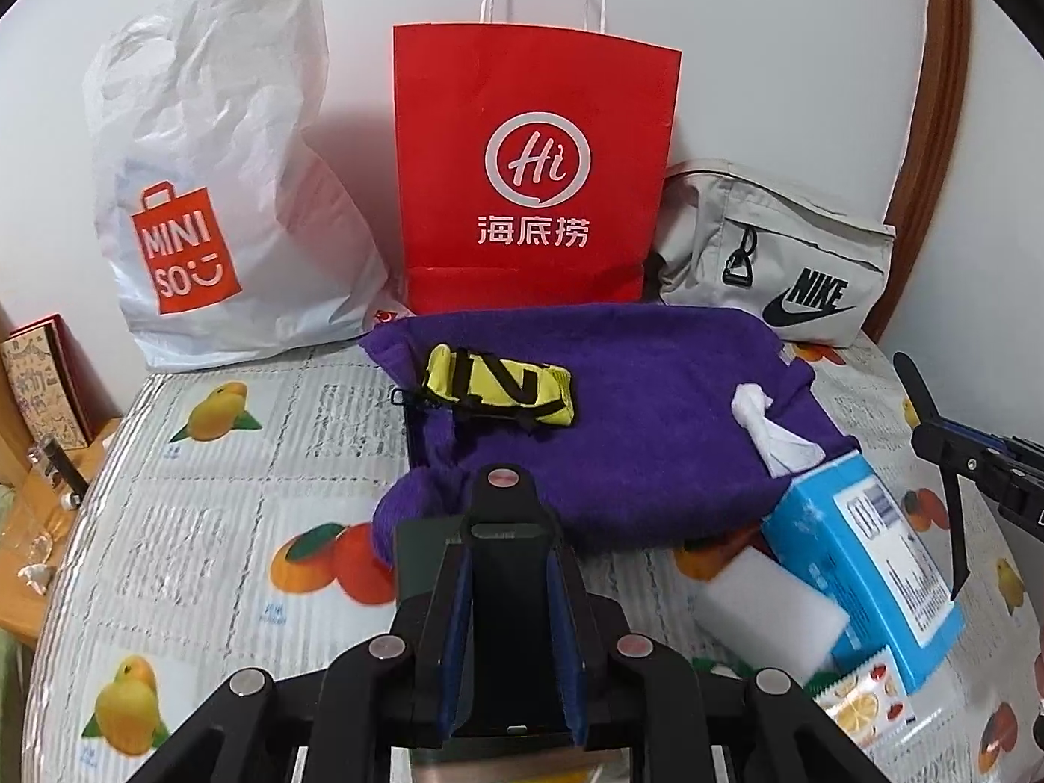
Is it correct to say that the blue tissue pack sits farther from the camera than the yellow pouch?
No
If you stood in front of the camera facing into its lens, which hand would be on the side of the blue tissue pack: right or left?
Left
Listing the blue tissue pack and the yellow pouch by position from left to right, someone accidentally reversed the order. Which ended up last, the blue tissue pack or the yellow pouch?
The yellow pouch
Reading the picture as a north-up map, is the blue tissue pack further south than the yellow pouch?
Yes
Sorting items by how far they are from the camera, farthest first, does the blue tissue pack come after the yellow pouch?
Yes
